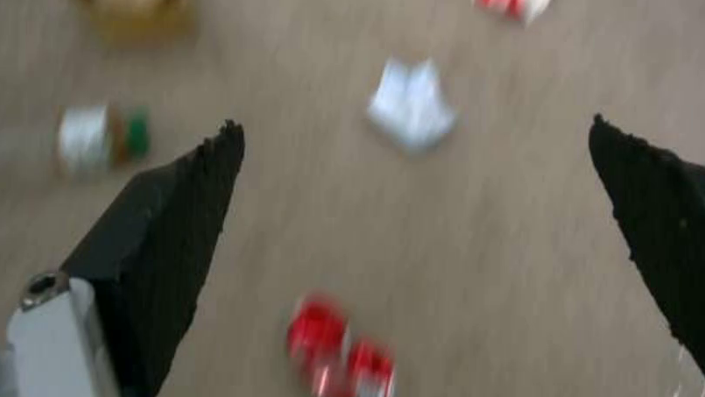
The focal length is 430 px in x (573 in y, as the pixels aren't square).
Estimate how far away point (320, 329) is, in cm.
43.4
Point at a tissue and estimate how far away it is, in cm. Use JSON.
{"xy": [411, 106], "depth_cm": 62.3}
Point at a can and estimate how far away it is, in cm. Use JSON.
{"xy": [341, 356], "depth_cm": 42.4}
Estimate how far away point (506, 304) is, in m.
0.531
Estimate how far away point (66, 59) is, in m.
0.593
